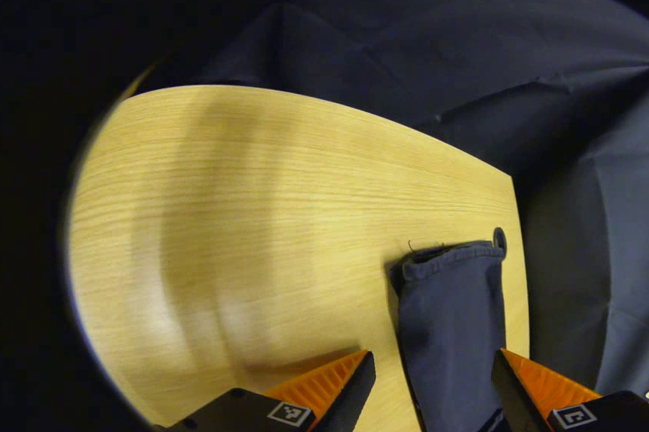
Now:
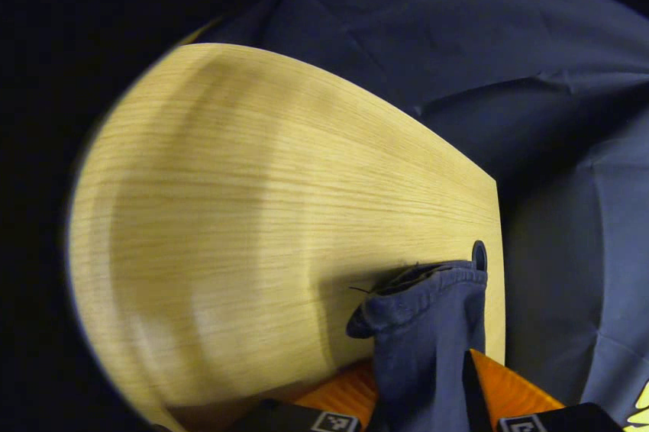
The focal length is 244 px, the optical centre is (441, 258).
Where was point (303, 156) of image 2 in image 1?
[381, 180]
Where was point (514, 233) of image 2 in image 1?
[529, 223]
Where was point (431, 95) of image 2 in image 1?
[446, 104]
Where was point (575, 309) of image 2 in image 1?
[587, 285]
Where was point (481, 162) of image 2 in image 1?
[494, 161]
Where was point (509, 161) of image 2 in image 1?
[520, 158]
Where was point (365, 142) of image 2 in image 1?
[412, 166]
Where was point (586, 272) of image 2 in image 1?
[594, 251]
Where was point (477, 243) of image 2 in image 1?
[497, 229]
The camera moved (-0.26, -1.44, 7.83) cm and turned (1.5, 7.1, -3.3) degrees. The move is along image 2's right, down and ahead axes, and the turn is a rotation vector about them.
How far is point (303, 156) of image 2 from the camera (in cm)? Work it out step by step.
Match in image 1: (381, 180)
Lens distortion: too large to triangulate
Estimated depth ≈ 8.1 cm
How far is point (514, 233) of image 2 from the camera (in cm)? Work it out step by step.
Match in image 1: (529, 223)
Lens distortion: too large to triangulate
Estimated depth ≈ 41.8 cm
